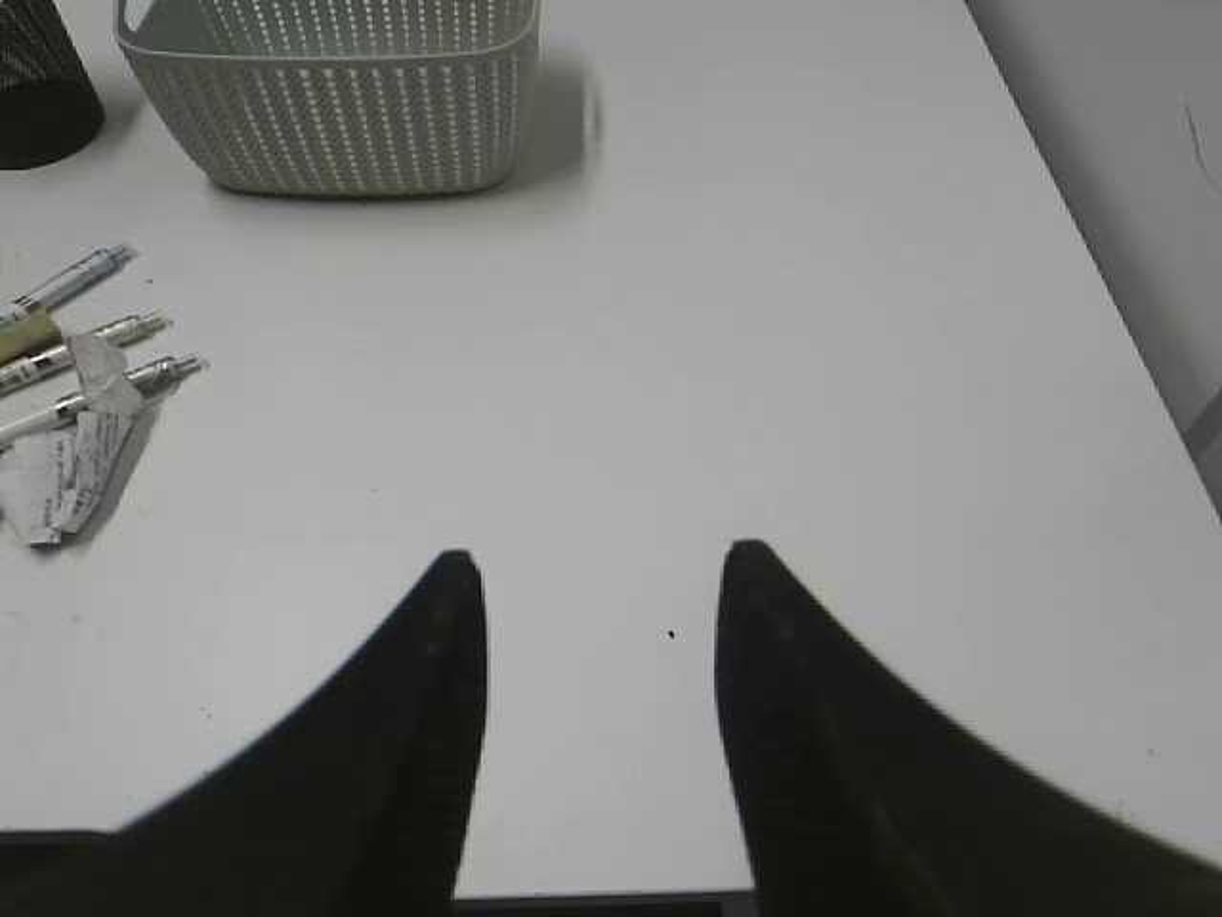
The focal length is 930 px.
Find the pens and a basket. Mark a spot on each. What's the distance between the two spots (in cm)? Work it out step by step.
Pens: pixel (48, 360), depth ≈ 43.5 cm
Basket: pixel (335, 98), depth ≈ 45.3 cm
Offset across the image ≈ 17.9 cm
Depth offset = 45.3 - 43.5 = 1.8 cm
Total distance = sqrt(offset across the image^2 + depth offset^2) = sqrt(17.9^2 + 1.8^2) = 18.0 cm
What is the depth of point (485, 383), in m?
0.43
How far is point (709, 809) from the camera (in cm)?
32.2
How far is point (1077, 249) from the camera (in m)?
0.49
